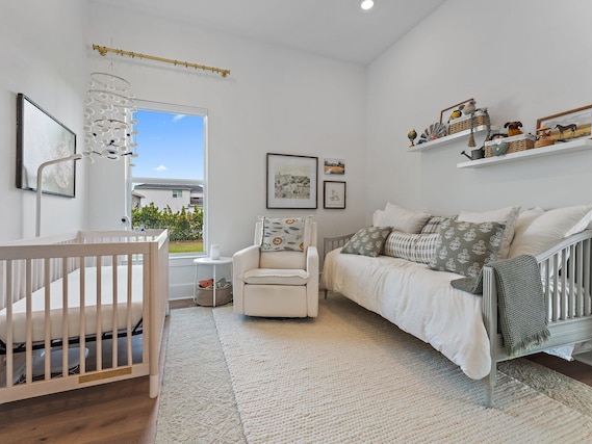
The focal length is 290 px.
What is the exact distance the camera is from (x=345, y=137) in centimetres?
400

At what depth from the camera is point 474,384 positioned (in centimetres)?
162

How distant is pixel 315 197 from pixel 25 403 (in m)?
3.12

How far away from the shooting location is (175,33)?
3179 millimetres

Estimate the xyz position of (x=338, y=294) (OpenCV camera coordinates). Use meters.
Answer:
(0.51, 0.87, 3.49)

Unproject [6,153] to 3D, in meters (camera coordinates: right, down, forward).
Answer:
(-1.60, -0.38, 1.63)

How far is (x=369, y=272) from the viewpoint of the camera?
7.82ft

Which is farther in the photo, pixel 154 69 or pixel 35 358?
pixel 154 69

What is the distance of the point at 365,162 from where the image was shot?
4.10 m

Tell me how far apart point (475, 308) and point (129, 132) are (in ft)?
8.34

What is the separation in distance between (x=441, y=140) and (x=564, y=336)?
5.84 feet

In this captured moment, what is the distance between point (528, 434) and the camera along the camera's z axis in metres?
1.25

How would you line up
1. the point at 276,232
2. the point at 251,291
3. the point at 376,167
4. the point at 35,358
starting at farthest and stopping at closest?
the point at 376,167, the point at 276,232, the point at 251,291, the point at 35,358

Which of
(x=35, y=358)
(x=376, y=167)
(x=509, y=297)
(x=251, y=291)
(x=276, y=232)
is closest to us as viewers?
(x=509, y=297)

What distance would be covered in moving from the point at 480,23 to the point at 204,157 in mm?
2962

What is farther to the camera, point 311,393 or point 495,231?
point 495,231

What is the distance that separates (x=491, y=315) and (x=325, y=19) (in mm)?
3185

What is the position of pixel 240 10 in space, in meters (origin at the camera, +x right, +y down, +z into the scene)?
(-0.56, -2.16, 3.00)

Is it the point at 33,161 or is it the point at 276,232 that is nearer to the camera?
the point at 33,161

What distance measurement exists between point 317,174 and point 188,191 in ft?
5.29

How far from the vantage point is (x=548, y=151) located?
6.32 ft

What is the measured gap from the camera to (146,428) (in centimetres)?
130

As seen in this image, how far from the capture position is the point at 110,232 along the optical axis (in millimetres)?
2512
